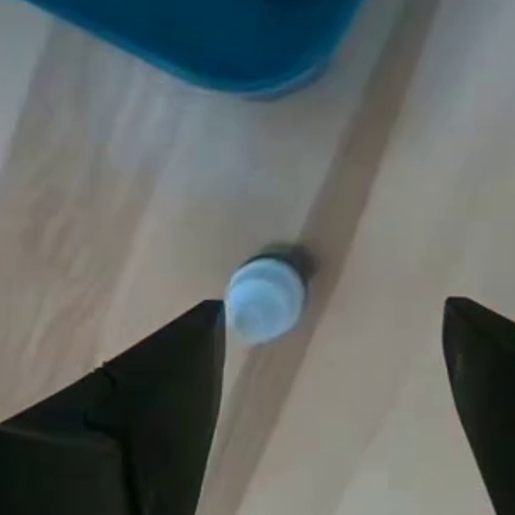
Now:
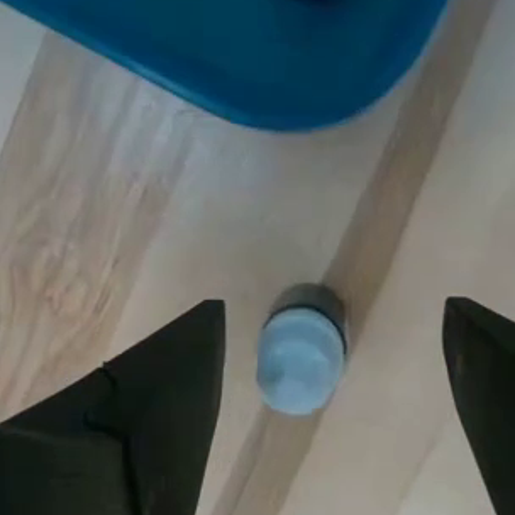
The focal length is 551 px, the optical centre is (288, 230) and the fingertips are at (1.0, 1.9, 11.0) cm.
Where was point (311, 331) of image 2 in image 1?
[279, 277]
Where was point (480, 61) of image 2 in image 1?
[431, 43]
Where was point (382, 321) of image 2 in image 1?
[350, 275]
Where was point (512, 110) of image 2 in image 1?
[460, 87]
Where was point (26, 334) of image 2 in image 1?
[38, 295]
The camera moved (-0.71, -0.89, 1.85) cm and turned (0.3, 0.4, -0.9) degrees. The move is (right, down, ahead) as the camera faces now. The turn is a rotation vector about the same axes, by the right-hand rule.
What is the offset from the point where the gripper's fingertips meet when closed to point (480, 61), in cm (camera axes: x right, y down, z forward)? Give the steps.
Same point in image 1: (431, 43)
Lens distortion: small
Corrected for the turn = (431, 43) rotated by (-0.3, -0.4, 0.9) degrees = (430, 49)
Parallax in x = 430 − 480 = -50 px
Pixels from centre = 430 − 288 = 142 px
Depth = (focal length × move right − pixels from centre × move ahead) / parallax = (551 × (-0.71) − 142 × 1.85) / (-50) = (-391.21 − 262.7) / (-50) = -653.91 / (-50) = 13.1 cm
Right of the camera = (x − centre x) × depth / focal length = (480 − 288) × 13.1 / 551 = 4.6 cm
Down from the camera = (y − centre y) × depth / focal length = (61 − 230) × 13.1 / 551 = -4.0 cm
Offset = (right, down, depth) − fingertips = (4.6, -4.0, 13.1) − (1.0, 1.9, 11.0) = (3.6, -5.9, 2.1) cm
Would the fingertips close on that exact spot? no
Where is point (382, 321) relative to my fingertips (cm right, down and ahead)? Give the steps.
Same point in image 1: (350, 275)
Lens distortion: small
Corrected for the turn = (350, 275) rotated by (-0.3, -0.4, 0.9) degrees = (345, 279)
Parallax in y = 279 − 321 = -42 px
Pixels from centre = 279 − 230 = 49 px
Depth = (focal length × move down − pixels from centre × move ahead) / parallax = (551 × (-0.89) − 49 × 1.85) / (-42) = (-490.39 − 90.65) / (-42) = -581.04 / (-42) = 13.8 cm
Right of the camera = (x − centre x) × depth / focal length = (382 − 288) × 13.8 / 551 = 2.4 cm
Down from the camera = (y − centre y) × depth / focal length = (321 − 230) × 13.8 / 551 = 2.3 cm
Offset = (right, down, depth) − fingertips = (2.4, 2.3, 13.8) − (1.0, 1.9, 11.0) = (1.4, 0.4, 2.8) cm
Would the fingertips close on that exact spot? no
